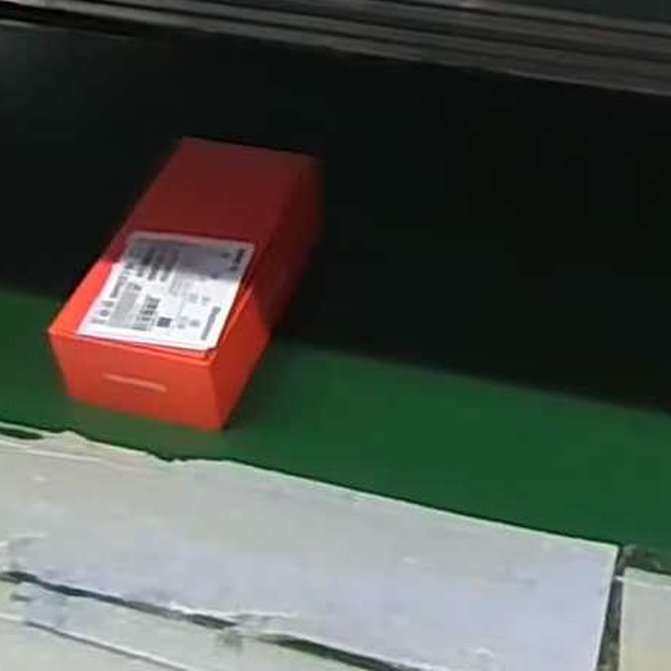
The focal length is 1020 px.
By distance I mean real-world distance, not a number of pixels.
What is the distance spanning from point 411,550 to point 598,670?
103mm

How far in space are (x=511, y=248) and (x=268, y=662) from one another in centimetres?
49.0

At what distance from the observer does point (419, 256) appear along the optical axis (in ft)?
2.781

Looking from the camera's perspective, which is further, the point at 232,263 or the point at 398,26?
the point at 398,26

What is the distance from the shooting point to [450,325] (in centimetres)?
86.5

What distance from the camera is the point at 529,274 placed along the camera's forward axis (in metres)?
0.869

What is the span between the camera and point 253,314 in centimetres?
57.3

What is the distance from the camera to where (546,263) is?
0.869m

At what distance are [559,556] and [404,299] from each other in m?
0.392

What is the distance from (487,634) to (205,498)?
0.519ft

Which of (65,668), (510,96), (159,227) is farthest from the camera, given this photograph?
(510,96)

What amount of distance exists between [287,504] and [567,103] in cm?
46.6

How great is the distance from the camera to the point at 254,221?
0.605m

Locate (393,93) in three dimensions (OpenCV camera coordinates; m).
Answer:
(0.046, -0.188, 0.801)

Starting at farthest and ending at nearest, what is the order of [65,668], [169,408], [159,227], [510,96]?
[510,96] > [159,227] > [169,408] > [65,668]

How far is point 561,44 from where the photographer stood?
0.837 m

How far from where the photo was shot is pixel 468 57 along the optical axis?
0.815 m

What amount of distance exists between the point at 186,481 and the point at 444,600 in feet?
0.485

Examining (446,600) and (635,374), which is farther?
(635,374)

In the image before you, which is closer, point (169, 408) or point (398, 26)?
point (169, 408)

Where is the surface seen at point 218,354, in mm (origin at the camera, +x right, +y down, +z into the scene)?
(-60, 10, 538)

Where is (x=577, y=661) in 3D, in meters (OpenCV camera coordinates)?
(0.110, 0.147, 0.452)

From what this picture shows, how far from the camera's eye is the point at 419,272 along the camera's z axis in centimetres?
85.0
